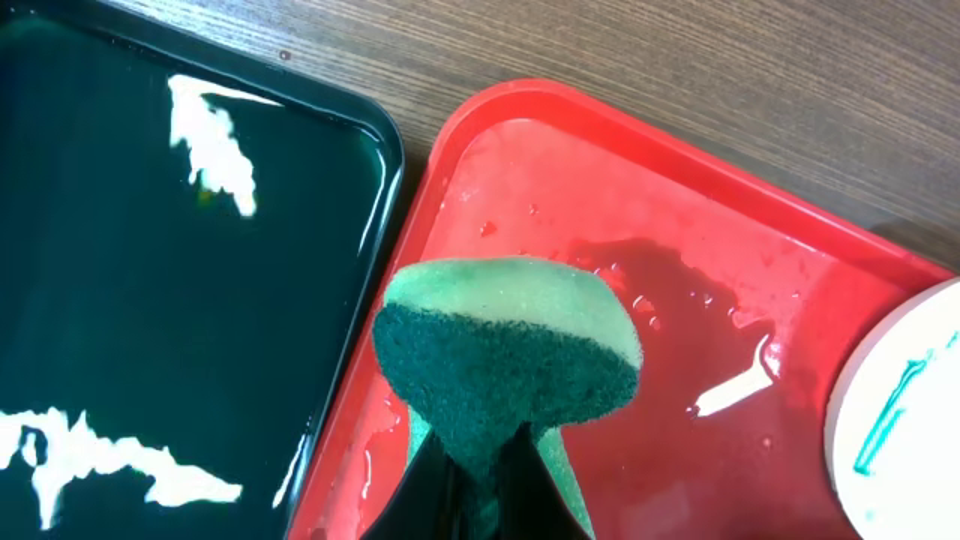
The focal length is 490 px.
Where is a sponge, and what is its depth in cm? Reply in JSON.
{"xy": [510, 345], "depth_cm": 7.7}
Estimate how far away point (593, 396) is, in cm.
8.4
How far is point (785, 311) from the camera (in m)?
0.266
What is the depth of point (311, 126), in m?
0.219
